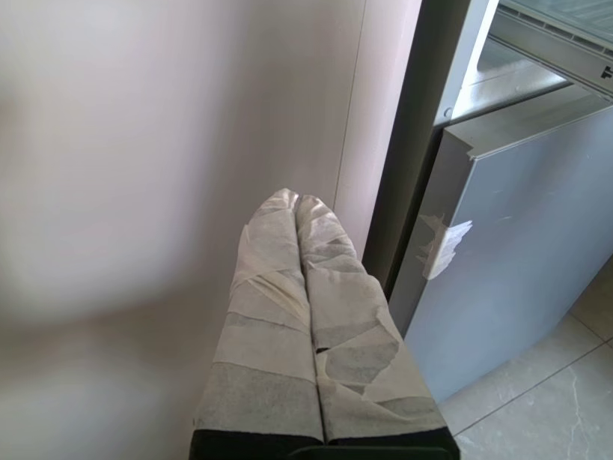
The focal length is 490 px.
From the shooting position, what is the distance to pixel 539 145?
0.590 meters

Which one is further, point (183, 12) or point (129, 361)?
point (129, 361)

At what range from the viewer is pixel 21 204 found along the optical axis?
36.9 cm

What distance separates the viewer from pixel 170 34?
0.348 meters

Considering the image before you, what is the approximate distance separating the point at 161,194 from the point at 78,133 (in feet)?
0.332

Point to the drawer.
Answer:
[610, 75]

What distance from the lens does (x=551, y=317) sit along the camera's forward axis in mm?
1200

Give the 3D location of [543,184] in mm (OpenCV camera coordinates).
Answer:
(296, -58, 663)

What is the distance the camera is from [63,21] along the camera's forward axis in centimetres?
30.3

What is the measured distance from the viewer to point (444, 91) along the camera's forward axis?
0.537 m

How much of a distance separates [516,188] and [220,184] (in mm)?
368

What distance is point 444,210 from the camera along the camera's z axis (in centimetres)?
59.5

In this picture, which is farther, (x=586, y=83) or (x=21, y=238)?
(x=586, y=83)

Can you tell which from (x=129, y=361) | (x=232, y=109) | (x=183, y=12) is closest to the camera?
(x=183, y=12)

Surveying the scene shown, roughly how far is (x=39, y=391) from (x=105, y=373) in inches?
2.98

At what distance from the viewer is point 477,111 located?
0.593m

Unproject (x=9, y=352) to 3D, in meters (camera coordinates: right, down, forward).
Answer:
(-0.303, 0.125, 0.466)

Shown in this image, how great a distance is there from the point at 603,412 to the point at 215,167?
1209mm
